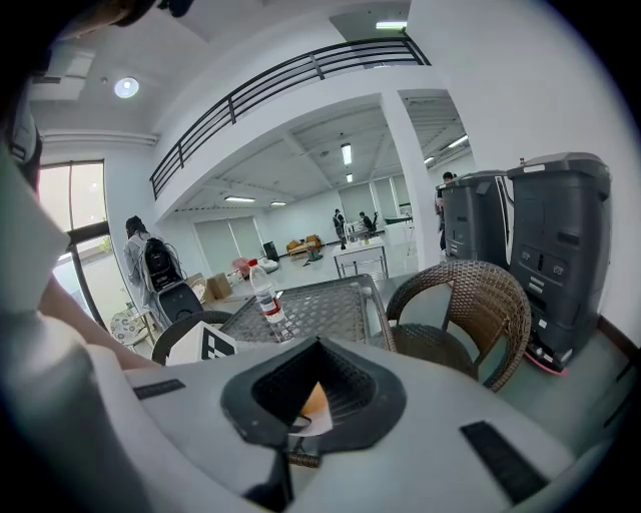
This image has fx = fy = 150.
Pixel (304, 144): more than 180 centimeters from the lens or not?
yes
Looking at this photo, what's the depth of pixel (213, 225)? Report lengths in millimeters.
about 4271 millimeters
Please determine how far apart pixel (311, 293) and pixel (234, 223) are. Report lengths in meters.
about 5.727 meters
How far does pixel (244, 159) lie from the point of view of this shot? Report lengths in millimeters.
about 2255 millimeters
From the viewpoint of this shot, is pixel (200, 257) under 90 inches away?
no
